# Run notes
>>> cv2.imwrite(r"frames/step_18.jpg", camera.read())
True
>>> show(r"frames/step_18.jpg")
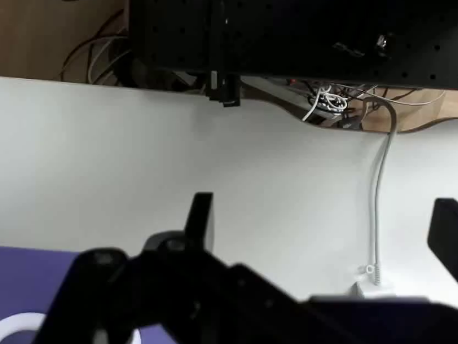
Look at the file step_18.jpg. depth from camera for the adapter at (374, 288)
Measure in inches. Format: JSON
{"estimate_in": 21.8}
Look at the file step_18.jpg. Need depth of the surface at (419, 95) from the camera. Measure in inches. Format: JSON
{"estimate_in": 20.9}
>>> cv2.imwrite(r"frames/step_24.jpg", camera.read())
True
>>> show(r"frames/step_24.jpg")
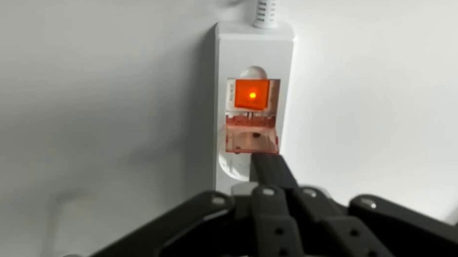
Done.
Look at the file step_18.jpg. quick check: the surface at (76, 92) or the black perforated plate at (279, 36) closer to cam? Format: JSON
{"estimate": "black perforated plate at (279, 36)"}
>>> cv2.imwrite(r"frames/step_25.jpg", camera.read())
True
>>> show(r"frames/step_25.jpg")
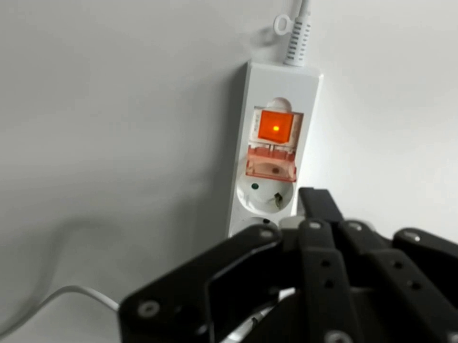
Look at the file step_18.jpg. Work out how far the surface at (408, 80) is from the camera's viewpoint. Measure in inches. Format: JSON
{"estimate_in": 18.0}
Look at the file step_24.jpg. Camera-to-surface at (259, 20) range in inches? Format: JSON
{"estimate_in": 8.8}
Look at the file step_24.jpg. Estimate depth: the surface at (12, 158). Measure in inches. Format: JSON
{"estimate_in": 11.8}
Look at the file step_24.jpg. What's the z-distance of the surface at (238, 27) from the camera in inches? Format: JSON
{"estimate_in": 8.9}
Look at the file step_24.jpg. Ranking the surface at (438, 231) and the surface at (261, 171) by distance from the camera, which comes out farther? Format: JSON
{"estimate": "surface at (261, 171)"}
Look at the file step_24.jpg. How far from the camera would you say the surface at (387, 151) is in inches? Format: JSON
{"estimate_in": 11.7}
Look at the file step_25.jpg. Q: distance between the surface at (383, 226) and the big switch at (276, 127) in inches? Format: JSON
{"estimate_in": 5.5}
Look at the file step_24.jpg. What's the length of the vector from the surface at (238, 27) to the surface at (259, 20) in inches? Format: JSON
{"estimate_in": 0.5}
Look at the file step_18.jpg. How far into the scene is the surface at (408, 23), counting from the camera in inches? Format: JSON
{"estimate_in": 17.5}
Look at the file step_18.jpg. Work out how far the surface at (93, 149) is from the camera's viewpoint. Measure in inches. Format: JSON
{"estimate_in": 23.1}
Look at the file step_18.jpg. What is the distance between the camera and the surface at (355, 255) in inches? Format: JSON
{"estimate_in": 22.7}
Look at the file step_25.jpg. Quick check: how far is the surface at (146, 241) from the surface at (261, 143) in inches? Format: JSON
{"estimate_in": 6.0}
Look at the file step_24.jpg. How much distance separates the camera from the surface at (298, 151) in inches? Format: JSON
{"estimate_in": 11.7}
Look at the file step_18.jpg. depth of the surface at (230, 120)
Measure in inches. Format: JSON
{"estimate_in": 22.1}
